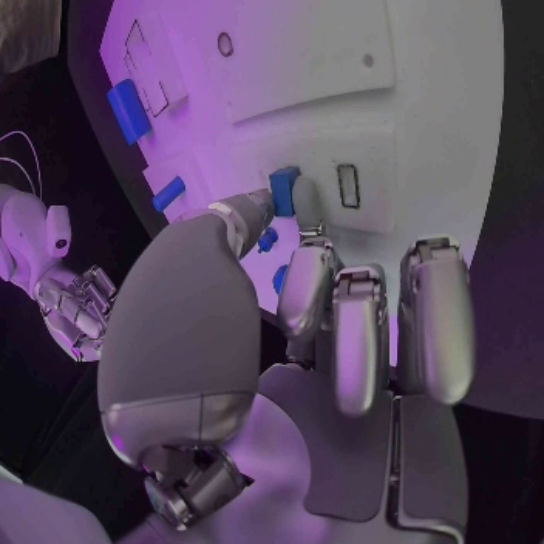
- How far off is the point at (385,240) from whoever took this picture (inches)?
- Around 5.1 inches.
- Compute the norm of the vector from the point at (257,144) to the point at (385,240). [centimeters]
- Around 10.3 centimeters.
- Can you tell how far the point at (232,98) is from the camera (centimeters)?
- Around 11.8 centimeters.
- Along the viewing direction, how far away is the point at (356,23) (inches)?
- Around 2.3 inches.
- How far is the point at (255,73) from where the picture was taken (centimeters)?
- Around 9.9 centimeters.
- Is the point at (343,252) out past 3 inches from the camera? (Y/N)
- Y.
